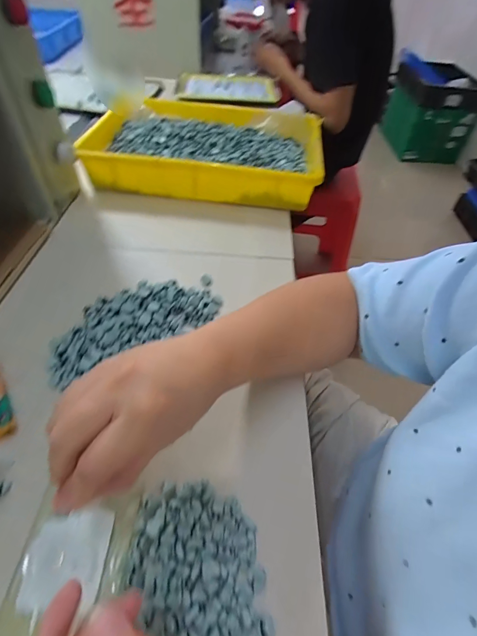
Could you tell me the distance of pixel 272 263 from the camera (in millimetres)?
451

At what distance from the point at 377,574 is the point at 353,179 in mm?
1178

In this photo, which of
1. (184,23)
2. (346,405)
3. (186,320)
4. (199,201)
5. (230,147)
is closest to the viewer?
(186,320)

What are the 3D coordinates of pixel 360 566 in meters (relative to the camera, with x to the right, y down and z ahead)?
(0.105, 0.213, 0.290)

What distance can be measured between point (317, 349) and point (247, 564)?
167 millimetres

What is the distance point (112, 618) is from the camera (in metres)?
0.160

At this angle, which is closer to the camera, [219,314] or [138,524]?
[138,524]

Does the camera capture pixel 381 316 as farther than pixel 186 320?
No

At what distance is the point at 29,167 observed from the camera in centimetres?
42.9

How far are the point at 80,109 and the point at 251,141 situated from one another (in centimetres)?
42.4

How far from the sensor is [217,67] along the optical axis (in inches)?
48.36

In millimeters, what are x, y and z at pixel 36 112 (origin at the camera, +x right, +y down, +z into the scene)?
(-247, -252, 415)

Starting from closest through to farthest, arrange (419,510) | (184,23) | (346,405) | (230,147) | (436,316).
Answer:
(419,510), (436,316), (346,405), (230,147), (184,23)

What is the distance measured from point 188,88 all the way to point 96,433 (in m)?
1.008

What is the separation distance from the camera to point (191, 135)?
0.637 meters

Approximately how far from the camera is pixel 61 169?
1.548 feet

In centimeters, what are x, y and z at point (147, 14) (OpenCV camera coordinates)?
(-23.1, -77.0, 86.0)

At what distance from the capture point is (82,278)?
51.8 cm

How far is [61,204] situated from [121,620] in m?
0.488

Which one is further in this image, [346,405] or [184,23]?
[184,23]

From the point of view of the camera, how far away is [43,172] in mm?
447

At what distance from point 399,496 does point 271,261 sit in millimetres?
298

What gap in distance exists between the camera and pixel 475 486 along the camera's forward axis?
0.209 meters
